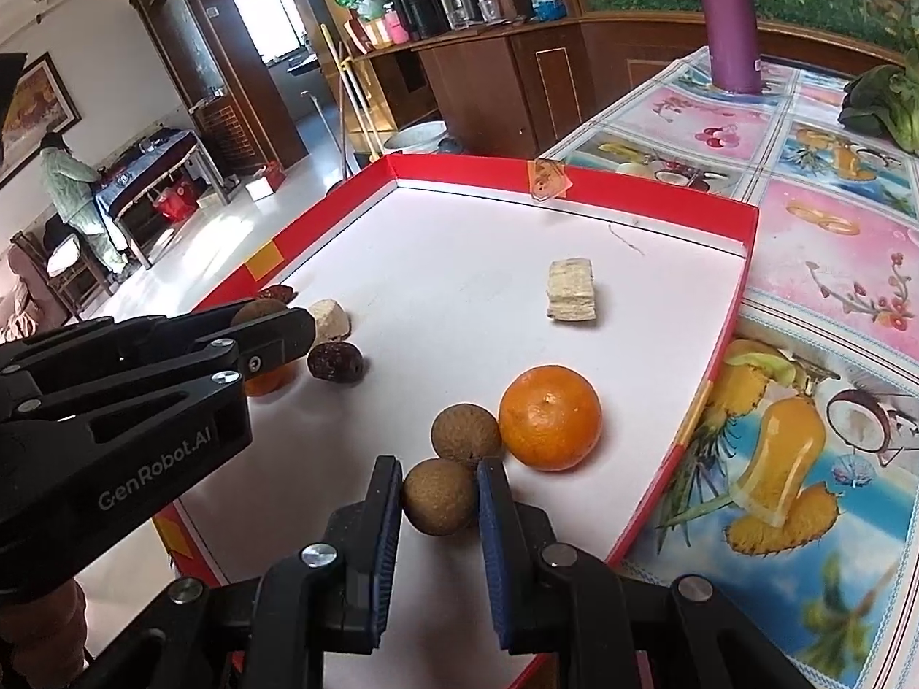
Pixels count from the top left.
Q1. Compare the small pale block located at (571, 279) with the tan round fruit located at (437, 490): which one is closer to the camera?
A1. The tan round fruit.

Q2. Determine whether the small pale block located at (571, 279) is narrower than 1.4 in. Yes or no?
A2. Yes.

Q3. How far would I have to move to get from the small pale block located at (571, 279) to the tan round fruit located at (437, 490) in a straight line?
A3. Roughly 10 cm.

